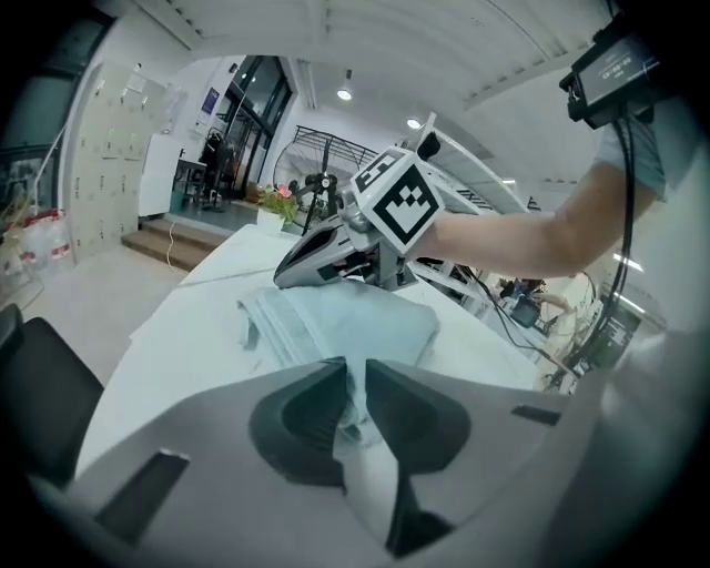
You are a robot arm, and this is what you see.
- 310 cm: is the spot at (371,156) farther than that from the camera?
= Yes
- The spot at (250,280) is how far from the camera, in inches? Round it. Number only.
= 9
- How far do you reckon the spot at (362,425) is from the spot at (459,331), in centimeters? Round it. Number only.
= 33
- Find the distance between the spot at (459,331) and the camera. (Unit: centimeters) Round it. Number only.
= 34
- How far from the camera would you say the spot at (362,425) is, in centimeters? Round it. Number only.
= 10
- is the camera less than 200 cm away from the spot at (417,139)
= Yes
